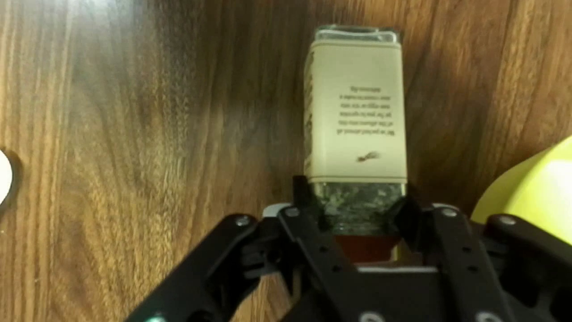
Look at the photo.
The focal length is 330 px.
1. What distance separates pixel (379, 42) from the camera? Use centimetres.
Depth: 15cm.
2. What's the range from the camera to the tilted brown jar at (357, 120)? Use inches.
It's 6in away.
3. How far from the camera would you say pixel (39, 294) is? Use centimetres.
21cm or so.
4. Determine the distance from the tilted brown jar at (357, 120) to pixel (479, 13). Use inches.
approx 6in
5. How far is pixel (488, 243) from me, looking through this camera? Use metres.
0.12m from the camera.
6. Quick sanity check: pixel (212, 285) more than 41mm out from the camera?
Yes
